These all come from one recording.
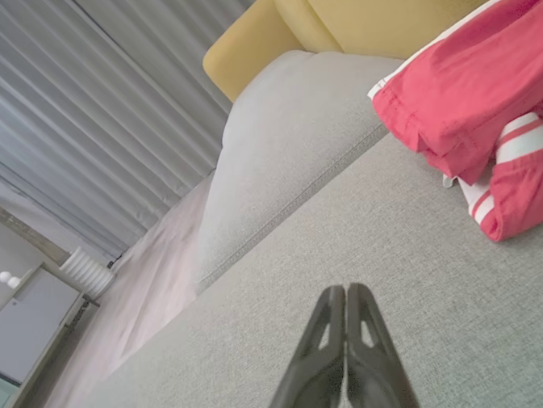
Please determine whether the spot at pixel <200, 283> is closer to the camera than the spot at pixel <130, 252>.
yes
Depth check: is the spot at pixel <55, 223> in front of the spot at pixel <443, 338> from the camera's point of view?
no
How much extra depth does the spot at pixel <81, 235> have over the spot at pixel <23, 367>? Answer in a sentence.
Relative to the camera, the spot at pixel <81, 235> is deeper than the spot at pixel <23, 367> by 1.82 m.
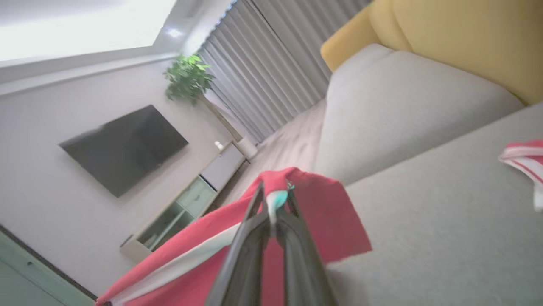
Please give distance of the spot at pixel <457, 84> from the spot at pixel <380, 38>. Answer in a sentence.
From the spot at pixel <457, 84> to the spot at pixel <380, 38> it is 2.04 m.
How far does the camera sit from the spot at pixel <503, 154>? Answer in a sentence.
The spot at pixel <503, 154> appears at a camera distance of 0.27 m.
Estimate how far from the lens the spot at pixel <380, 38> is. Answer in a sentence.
The range from the camera to the spot at pixel <380, 38> is 2.13 m.
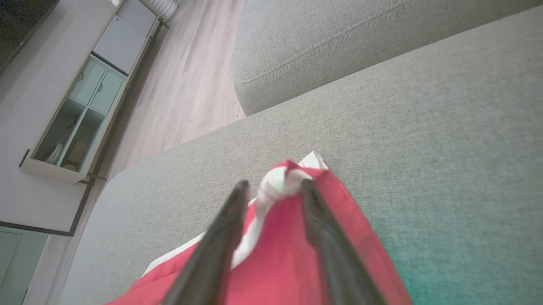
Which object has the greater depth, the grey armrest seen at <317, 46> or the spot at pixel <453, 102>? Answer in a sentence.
Given the grey armrest seen at <317, 46> and the spot at pixel <453, 102>, the farther one from the lens is the grey armrest seen at <317, 46>.
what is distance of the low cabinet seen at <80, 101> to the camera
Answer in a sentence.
The low cabinet seen at <80, 101> is at a depth of 1.60 m.
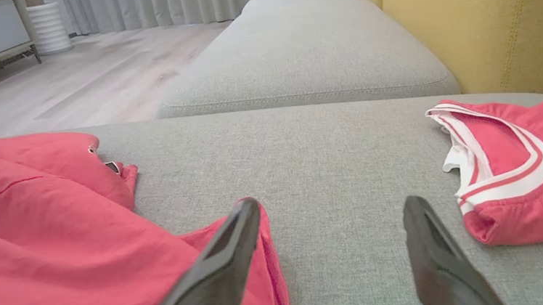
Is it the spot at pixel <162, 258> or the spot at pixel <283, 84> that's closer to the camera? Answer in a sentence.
Comparing how far the spot at pixel <162, 258> and the spot at pixel <283, 84> are from the camera, the nearer is the spot at pixel <162, 258>.
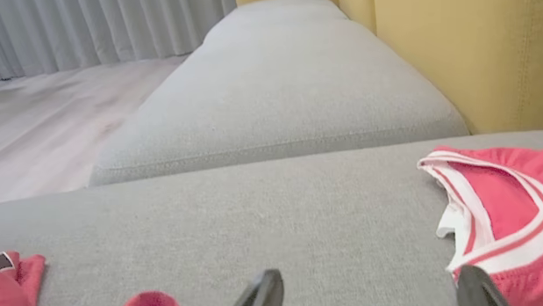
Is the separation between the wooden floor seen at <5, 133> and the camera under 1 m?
no
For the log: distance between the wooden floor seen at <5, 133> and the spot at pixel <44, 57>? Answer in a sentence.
The segment joining the wooden floor seen at <5, 133> and the spot at pixel <44, 57> has a length of 1.72 m.
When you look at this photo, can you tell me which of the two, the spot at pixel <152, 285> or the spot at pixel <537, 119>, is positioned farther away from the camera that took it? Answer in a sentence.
Of the spot at pixel <152, 285> and the spot at pixel <537, 119>, the one farther from the camera is the spot at pixel <537, 119>.
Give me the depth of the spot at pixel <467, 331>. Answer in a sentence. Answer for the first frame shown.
The z-distance from the camera to the spot at pixel <467, 331> is 0.16 m.
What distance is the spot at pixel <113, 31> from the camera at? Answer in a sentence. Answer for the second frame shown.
The distance between the lens and the spot at pixel <113, 31> is 2.03 m.
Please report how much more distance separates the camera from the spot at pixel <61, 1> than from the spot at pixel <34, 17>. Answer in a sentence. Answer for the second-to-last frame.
With the spot at pixel <34, 17> set to zero depth, the spot at pixel <61, 1> sits at 0.72 m.
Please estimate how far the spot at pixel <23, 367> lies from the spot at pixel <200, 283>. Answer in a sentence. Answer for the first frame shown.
The actual distance between the spot at pixel <23, 367> and the spot at pixel <200, 283> is close to 2.24 m.
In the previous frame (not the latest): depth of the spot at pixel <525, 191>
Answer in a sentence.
From the lens, the spot at pixel <525, 191> is about 0.20 m away.
